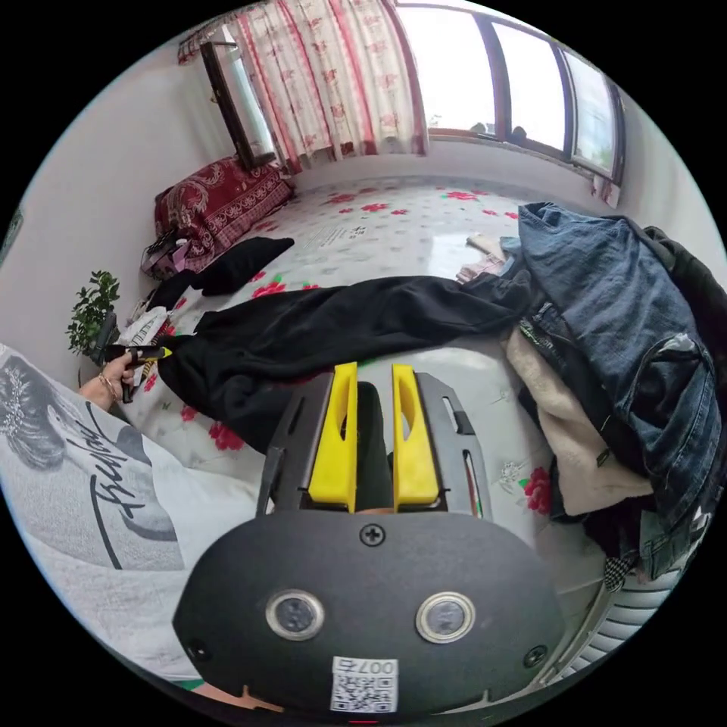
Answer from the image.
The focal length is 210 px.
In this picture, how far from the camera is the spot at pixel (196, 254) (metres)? It's roughly 0.950 metres from the lens.
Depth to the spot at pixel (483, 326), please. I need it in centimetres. Estimated at 36.6 centimetres.
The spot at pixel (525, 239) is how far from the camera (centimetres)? Somewhere near 35.8 centimetres.
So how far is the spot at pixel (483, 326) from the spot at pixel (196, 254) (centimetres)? Approximately 149.6 centimetres.
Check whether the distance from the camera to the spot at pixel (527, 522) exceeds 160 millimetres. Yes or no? Yes.
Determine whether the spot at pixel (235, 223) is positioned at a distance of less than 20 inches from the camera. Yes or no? No.
